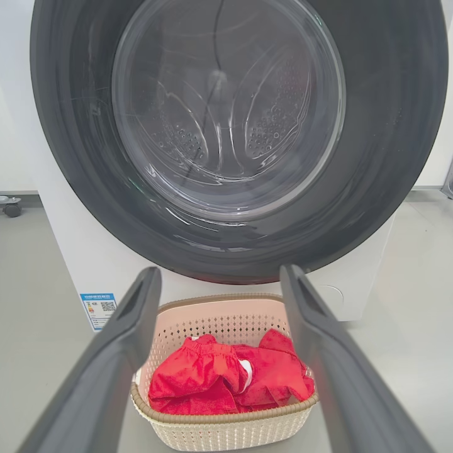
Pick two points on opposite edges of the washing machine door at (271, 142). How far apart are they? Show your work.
Actual size ≈ 46.8 cm
Edge pixels: (47, 142), (433, 142)
Size in pixels = 433 − 47 = 386 px
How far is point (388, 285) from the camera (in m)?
0.860
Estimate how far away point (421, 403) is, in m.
0.586
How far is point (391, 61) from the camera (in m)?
0.307
